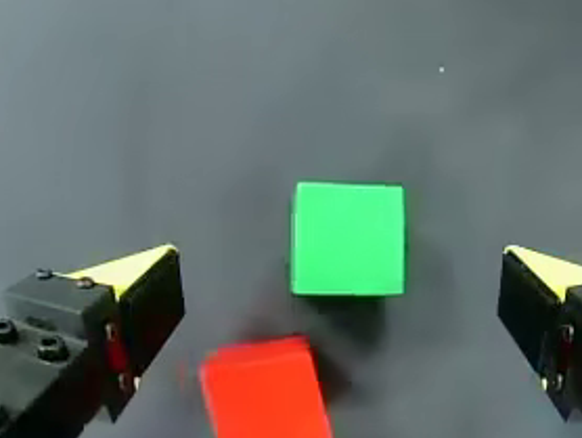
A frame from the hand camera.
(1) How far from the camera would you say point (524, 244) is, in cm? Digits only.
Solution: 14.7
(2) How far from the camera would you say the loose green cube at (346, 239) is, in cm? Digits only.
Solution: 11.8
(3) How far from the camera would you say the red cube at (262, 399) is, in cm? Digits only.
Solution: 11.3
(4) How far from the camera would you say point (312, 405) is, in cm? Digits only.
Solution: 11.3
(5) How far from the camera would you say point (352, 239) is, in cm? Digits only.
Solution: 11.8
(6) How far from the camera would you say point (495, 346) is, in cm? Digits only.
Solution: 14.4
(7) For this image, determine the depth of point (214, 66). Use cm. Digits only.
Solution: 15.4
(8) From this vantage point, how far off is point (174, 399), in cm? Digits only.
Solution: 14.2
